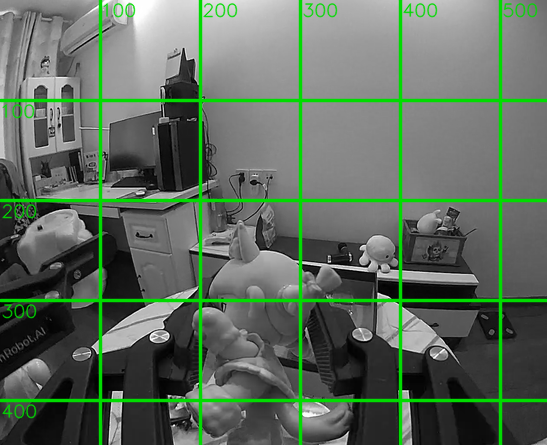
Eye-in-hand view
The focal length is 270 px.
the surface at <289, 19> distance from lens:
117.9 cm
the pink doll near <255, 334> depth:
9.2 cm
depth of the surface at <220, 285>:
10.1 cm
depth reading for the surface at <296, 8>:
114.5 cm
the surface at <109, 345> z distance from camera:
32.9 cm
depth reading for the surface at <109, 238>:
13.6 cm
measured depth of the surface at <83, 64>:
166.3 cm
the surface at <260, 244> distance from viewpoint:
142.0 cm
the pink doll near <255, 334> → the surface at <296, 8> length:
163.1 cm
